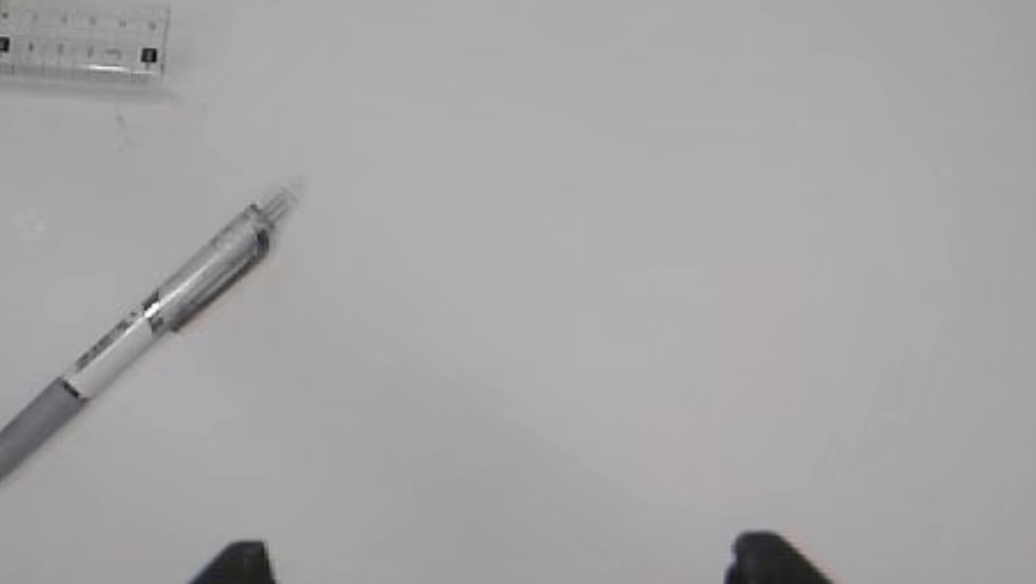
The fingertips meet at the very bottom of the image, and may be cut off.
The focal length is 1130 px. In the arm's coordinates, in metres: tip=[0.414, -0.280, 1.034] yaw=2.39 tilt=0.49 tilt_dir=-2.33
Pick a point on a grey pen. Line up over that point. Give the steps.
Grey pen: pixel (109, 357)
Spot straight below the gripper: (478, 460)
Offset right in the image ≈ -0.121 m
Offset up in the image ≈ 0.035 m
Image right, in the arm's axes = (cos(yaw), sin(yaw)) = (cos(2.39), sin(2.39)) = (-0.731, 0.683)
Image up, in the arm's axes = (-sin(yaw), cos(yaw)) = (-0.683, -0.731)
Move = offset right × image right + offset up × image up = -0.121 × (-0.731, 0.683) + 0.035 × (-0.683, -0.731) = (0.065, -0.108) m
New position = tip + move = (0.414, -0.280) + (0.065, -0.108) = (0.479, -0.388) m
Distance to move = √(0.065² + (-0.108)²) = 0.126 m
Already lined up (within 0.02 m)? 0.126 ≥ 0.02, so no
